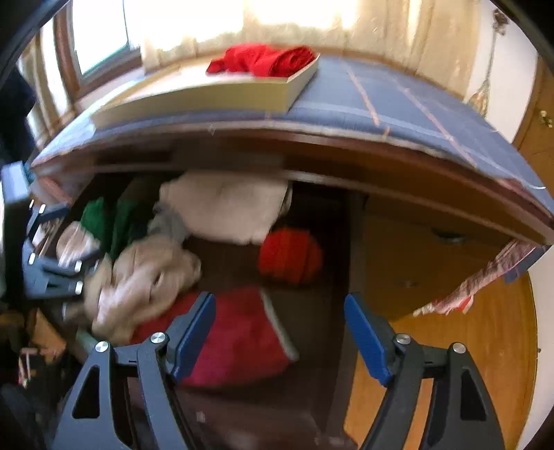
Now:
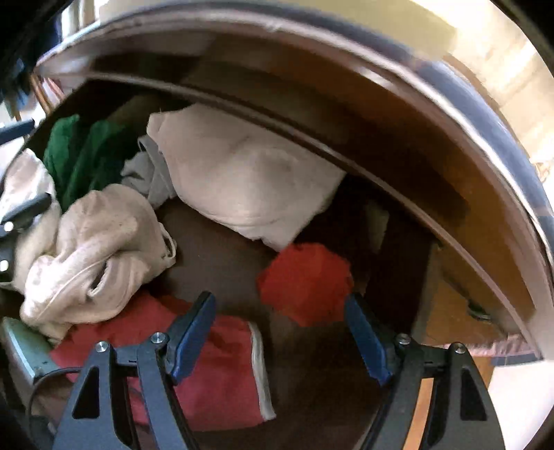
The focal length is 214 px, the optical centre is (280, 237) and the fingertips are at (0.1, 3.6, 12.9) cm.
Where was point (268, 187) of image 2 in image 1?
[246, 208]
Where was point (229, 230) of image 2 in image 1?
[230, 243]
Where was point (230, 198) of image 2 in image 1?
[225, 222]
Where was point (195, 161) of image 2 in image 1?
[198, 207]
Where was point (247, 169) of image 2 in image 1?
[231, 201]
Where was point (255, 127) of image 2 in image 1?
[227, 176]
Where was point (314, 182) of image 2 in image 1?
[274, 195]
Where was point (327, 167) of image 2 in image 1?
[279, 184]
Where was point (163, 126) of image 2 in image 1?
[170, 191]
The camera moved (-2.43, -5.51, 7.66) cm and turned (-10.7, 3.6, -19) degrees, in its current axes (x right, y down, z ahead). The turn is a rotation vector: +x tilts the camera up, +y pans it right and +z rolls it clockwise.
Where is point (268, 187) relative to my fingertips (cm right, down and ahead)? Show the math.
Match in image 1: (246, 208)
Lens distortion: small
Without the rotation = (246, 208) rotated by (10.7, -3.6, 19) degrees = (249, 153)
Parallax in y = 153 - 187 = -34 px
Pixels from centre = 153 - 237 = -84 px
Depth = (focal length * move down - pixels from centre * move ahead) / parallax = (214 * (-5.51) - (-84) * 7.66) / (-34) = (-1179.14 - (-643.44)) / (-34) = -535.7 / (-34) = 15.8 cm
Right of the camera = (x - centre x) * depth / focal length = (268 - 280) * 15.8 / 214 = -0.9 cm
Down from the camera = (y - centre y) * depth / focal length = (187 - 237) * 15.8 / 214 = -3.7 cm
From the fingertips = (right, down, depth) - fingertips = (-0.9, -3.7, 15.8) - (0.1, 3.6, 12.9) = (-1.0, -7.3, 2.9) cm
Between the fingers? no
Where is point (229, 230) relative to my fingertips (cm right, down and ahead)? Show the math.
Match in image 1: (230, 243)
Lens distortion: small
Without the rotation = (230, 243) rotated by (10.7, -3.6, 19) degrees = (222, 184)
Parallax in y = 184 - 230 = -46 px
Pixels from centre = 184 - 237 = -53 px
Depth = (focal length * move down - pixels from centre * move ahead) / parallax = (214 * (-5.51) - (-53) * 7.66) / (-46) = (-1179.14 - (-405.98)) / (-46) = -773.16 / (-46) = 16.8 cm
Right of the camera = (x - centre x) * depth / focal length = (229 - 280) * 16.8 / 214 = -4.0 cm
Down from the camera = (y - centre y) * depth / focal length = (230 - 237) * 16.8 / 214 = -0.5 cm
From the fingertips = (right, down, depth) - fingertips = (-4.0, -0.5, 16.8) - (0.1, 3.6, 12.9) = (-4.1, -4.1, 3.9) cm
Between the fingers? no
